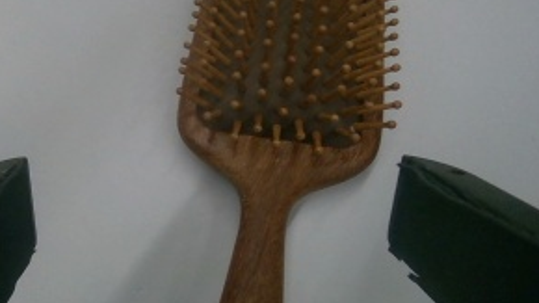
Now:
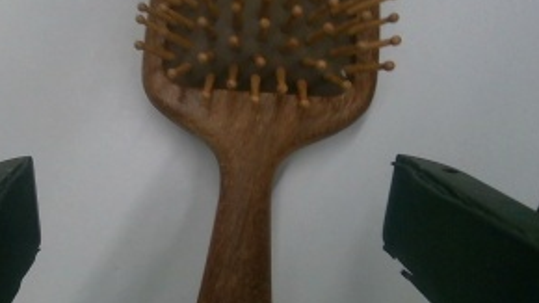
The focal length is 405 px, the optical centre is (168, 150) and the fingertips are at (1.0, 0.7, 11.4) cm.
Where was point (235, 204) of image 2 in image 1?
[254, 234]
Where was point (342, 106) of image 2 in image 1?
[351, 157]
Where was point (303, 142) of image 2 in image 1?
[316, 185]
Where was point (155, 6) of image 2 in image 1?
[194, 61]
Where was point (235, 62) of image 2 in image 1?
[260, 112]
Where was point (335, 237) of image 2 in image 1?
[342, 274]
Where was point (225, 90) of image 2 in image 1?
[250, 135]
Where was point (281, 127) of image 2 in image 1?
[297, 170]
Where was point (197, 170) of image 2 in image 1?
[220, 204]
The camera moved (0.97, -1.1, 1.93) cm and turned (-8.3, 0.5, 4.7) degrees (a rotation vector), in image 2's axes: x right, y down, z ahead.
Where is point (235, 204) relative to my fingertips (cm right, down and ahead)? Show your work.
In image 1: (254, 234)
Lens distortion: small
Corrected for the turn = (254, 234) rotated by (8.3, -0.5, -4.7) degrees = (253, 167)
Disparity in y = 167 - 204 = -37 px
Pixels from centre = 167 - 150 = 17 px
Depth = (focal length · move down - pixels from centre · move ahead) / disparity = (405 · (-1.1) - 17 · 1.93) / (-37) = (-445.5 - 32.81) / (-37) = -478.31 / (-37) = 12.9 cm
Right of the camera = (x - centre x) · depth / focal length = (235 - 168) · 12.9 / 405 = 2.1 cm
Down from the camera = (y - centre y) · depth / focal length = (204 - 150) · 12.9 / 405 = 1.7 cm
Offset = (right, down, depth) - fingertips = (2.1, 1.7, 12.9) - (1.0, 0.7, 11.4) = (1.1, 1.0, 1.5) cm
Between the fingers? maybe
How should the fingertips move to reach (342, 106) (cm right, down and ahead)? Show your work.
In image 1: (351, 157)
Lens distortion: small
Corrected for the turn = (351, 157) rotated by (8.3, -0.5, -4.7) degrees = (346, 83)
Disparity in y = 83 - 106 = -23 px
Pixels from centre = 83 - 150 = -67 px
Depth = (focal length · move down - pixels from centre · move ahead) / disparity = (405 · (-1.1) - (-67) · 1.93) / (-23) = (-445.5 - (-129.31)) / (-23) = -316.19 / (-23) = 13.7 cm
Right of the camera = (x - centre x) · depth / focal length = (342 - 168) · 13.7 / 405 = 5.9 cm
Down from the camera = (y - centre y) · depth / focal length = (106 - 150) · 13.7 / 405 = -1.5 cm
Offset = (right, down, depth) - fingertips = (5.9, -1.5, 13.7) - (1.0, 0.7, 11.4) = (4.9, -2.2, 2.3) cm
Between the fingers? no
